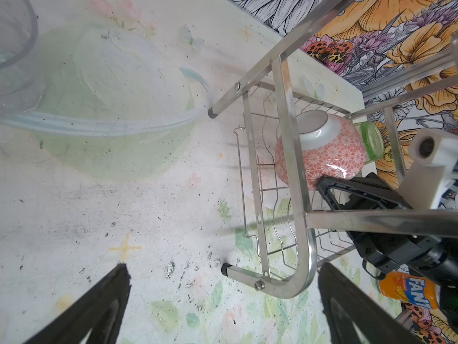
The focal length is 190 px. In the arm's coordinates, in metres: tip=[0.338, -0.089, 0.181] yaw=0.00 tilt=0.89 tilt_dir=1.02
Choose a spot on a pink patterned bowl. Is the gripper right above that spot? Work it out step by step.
Pink patterned bowl: pixel (332, 143)
Spot straight below the gripper: (146, 244)
Gap right in the image: about 0.167 m
Gap up in the image: about 0.105 m
Image right, in the arm's axes = (cos(yaw), sin(yaw)) = (cos(0.00), sin(0.00)) = (1.000, 0.000)
Image up, in the arm's axes = (-sin(yaw), cos(yaw)) = (0.000, 1.000)
Move = gap right * image right + gap up * image up = 0.167 * (1.000, 0.000) + 0.105 * (0.000, 1.000) = (0.167, 0.105) m
Goal = tip + move = (0.338, -0.089) + (0.167, 0.105) = (0.505, 0.016) m
Length of the move = sqrt(0.167^2 + 0.105^2) = 0.197 m
Lined up (within 0.02 m)? 0.197 >= 0.02, so no
